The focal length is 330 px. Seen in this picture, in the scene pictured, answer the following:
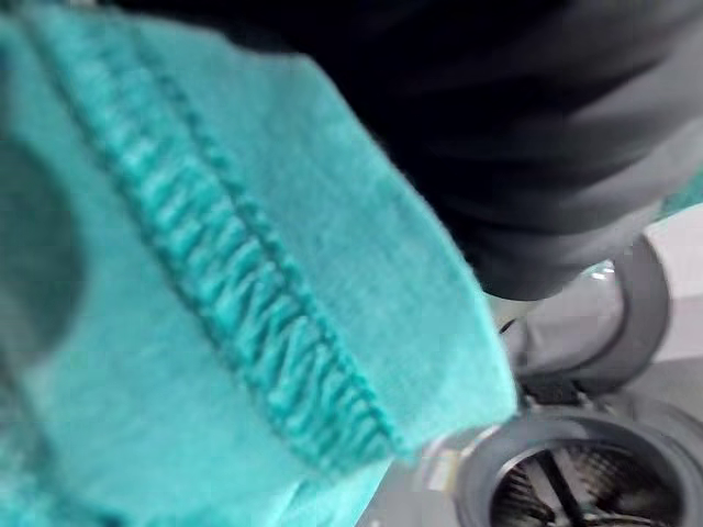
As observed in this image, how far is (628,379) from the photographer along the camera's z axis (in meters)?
0.548

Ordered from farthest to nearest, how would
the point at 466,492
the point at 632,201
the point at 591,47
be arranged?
the point at 466,492
the point at 632,201
the point at 591,47

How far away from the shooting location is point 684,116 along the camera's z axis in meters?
0.062

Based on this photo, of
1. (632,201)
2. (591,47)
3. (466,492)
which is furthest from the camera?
(466,492)

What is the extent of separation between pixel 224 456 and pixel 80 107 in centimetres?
7.6

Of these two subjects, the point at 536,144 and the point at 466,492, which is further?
the point at 466,492

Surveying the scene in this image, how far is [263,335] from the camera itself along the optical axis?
0.066m

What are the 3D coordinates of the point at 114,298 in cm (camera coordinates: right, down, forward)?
(-4.4, 0.4, 6.0)

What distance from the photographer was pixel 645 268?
485mm

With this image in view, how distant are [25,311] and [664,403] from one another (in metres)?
0.700

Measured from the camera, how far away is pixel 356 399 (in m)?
0.069

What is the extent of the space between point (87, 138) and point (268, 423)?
0.199 feet

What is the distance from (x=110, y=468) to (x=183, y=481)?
16mm

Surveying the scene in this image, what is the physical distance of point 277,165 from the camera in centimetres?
6.5

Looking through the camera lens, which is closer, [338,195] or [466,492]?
[338,195]

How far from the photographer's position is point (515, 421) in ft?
1.975

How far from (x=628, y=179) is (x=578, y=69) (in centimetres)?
3.0

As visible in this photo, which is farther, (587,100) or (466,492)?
(466,492)

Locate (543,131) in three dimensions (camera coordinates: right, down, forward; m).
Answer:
(0.033, -0.026, 0.061)

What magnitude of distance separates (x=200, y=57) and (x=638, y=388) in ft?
2.324

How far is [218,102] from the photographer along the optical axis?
0.204ft

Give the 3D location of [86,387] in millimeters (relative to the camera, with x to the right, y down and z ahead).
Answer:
(-50, 21, 61)

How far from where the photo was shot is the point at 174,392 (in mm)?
69
